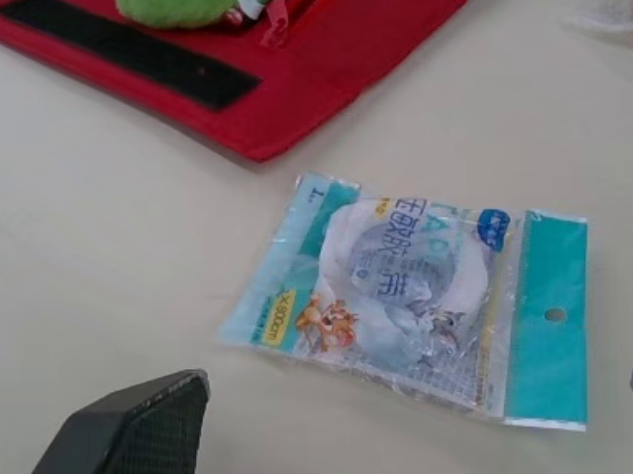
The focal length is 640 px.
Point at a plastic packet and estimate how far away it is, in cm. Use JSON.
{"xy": [439, 301], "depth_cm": 17.0}
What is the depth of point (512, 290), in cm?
17.7
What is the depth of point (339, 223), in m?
0.180
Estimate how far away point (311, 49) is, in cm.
24.1
